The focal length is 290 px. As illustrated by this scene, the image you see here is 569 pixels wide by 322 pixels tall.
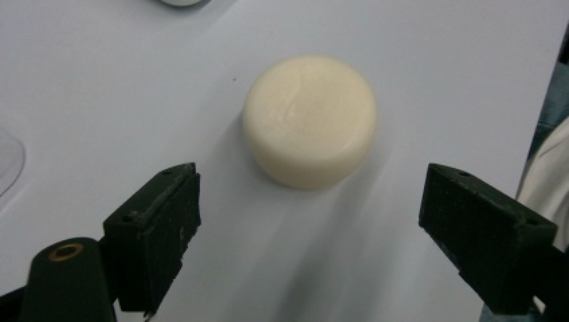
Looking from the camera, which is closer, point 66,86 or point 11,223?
point 11,223

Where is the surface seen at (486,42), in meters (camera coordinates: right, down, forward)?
(0.139, -0.082, 0.198)

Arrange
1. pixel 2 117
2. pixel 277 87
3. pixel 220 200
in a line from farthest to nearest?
pixel 2 117 > pixel 220 200 > pixel 277 87

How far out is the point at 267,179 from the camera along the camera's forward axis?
0.165m

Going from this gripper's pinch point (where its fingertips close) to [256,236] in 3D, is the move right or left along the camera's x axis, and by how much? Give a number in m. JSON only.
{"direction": "left", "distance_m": 0.024}

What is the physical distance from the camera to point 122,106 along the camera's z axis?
185 mm

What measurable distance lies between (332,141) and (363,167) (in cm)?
4.6

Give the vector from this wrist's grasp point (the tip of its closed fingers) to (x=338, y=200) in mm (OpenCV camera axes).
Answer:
(20, 14, 46)

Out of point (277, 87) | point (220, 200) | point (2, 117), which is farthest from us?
point (2, 117)

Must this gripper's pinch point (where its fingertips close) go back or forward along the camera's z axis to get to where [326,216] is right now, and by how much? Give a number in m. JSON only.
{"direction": "forward", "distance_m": 0.042}

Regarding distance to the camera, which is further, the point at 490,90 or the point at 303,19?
the point at 303,19

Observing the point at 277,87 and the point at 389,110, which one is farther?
the point at 389,110

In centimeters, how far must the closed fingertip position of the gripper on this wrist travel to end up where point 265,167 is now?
3.5

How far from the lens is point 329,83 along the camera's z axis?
0.459ft

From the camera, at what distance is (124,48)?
0.203m

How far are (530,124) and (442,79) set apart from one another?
0.057 metres

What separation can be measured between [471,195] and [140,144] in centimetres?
17.0

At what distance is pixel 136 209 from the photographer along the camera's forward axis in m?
0.068

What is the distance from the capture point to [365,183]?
16.2 cm

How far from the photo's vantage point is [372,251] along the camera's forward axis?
0.148m

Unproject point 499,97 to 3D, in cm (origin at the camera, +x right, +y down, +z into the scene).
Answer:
(13.5, -4.0, 18.1)

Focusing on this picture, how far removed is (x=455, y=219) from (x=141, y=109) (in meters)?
0.180

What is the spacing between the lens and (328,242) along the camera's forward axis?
0.495 ft

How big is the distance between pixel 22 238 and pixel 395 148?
212 millimetres

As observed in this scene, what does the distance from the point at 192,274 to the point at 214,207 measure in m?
0.035

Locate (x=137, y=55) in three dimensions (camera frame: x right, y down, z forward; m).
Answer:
(-0.102, -0.074, 0.201)

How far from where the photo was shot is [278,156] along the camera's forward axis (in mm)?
129
